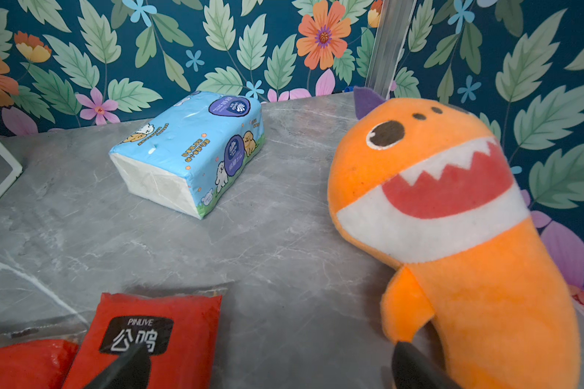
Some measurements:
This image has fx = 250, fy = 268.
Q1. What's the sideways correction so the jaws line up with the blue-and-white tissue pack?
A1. 7.0 centimetres to the left.

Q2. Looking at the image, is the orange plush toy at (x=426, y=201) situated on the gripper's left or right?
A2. Right.

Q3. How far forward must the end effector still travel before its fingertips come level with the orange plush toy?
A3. Approx. 6.7 centimetres.

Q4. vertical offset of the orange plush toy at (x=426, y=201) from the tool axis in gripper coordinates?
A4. 2.9 centimetres up.

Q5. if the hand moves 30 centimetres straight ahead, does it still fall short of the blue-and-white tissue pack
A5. No.

